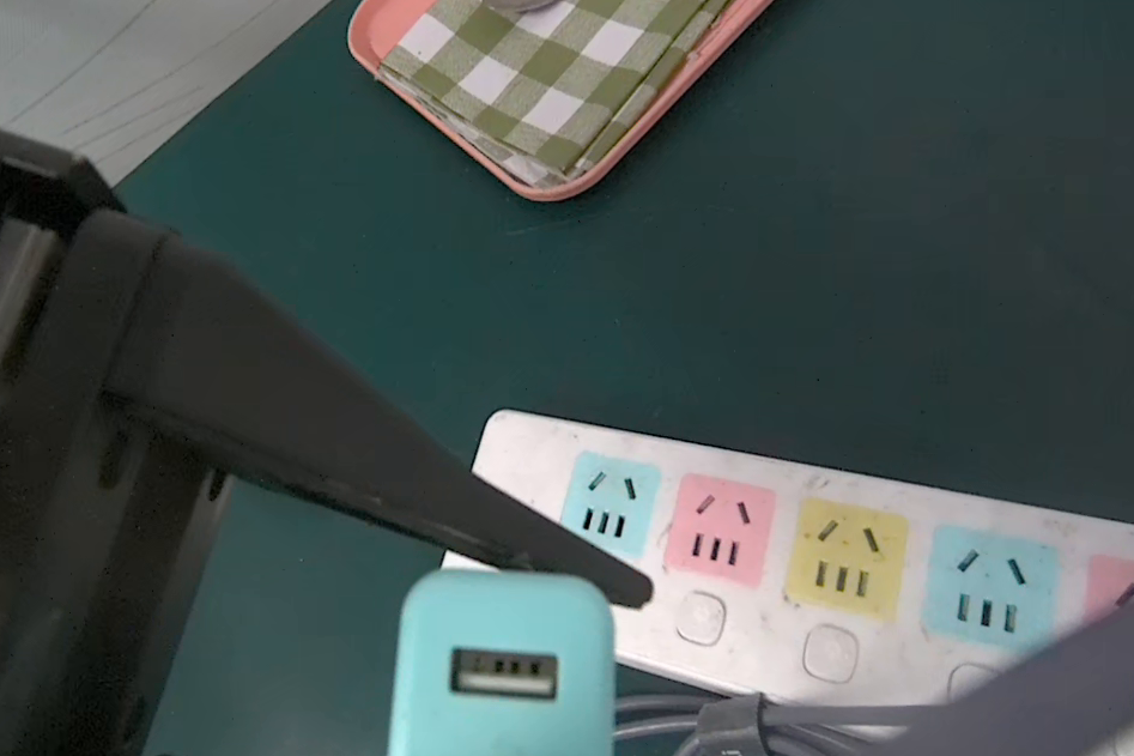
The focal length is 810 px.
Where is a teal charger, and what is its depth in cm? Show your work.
Location: (503, 640)
Edges: (395, 701), (613, 721)
Apparent size = √((613 − 395)² + (721 − 701)²) = 219 px
Physical size ≈ 2.5 cm
Depth = focal length × physical size ÷ apparent size = 810 × 2.5 ÷ 219 = 9.2 cm
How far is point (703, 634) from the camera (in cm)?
28.4
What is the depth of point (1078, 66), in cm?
34.7
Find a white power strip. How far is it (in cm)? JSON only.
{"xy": [838, 586], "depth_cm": 27.5}
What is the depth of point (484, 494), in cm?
10.7
